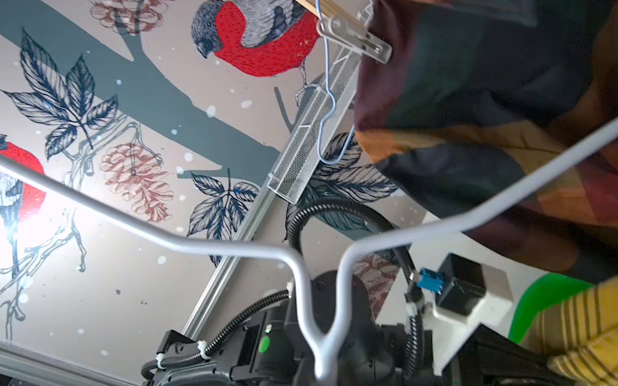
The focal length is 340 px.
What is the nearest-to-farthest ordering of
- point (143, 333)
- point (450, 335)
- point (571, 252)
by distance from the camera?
1. point (450, 335)
2. point (571, 252)
3. point (143, 333)

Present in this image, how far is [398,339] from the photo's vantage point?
311 millimetres

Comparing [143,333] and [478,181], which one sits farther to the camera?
[143,333]

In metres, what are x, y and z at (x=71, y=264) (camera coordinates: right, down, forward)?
(-0.467, 0.130, 0.686)

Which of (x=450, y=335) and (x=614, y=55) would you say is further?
(x=614, y=55)

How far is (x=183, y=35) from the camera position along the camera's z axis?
694mm

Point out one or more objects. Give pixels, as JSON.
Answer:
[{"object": "white hanger", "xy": [324, 354]}]

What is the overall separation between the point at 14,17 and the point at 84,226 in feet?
1.242

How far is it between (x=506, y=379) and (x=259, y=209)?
1.762 feet

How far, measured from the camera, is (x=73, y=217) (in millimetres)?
680

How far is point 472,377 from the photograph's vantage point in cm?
26.7

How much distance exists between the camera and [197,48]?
2.300 ft

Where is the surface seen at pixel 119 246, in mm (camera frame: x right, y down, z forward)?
(-384, 101, 703)

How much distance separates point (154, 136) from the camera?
2.288ft

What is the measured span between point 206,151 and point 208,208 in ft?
0.373

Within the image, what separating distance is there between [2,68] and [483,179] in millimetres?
817

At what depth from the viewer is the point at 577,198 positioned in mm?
269

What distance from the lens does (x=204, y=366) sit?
1.325 feet
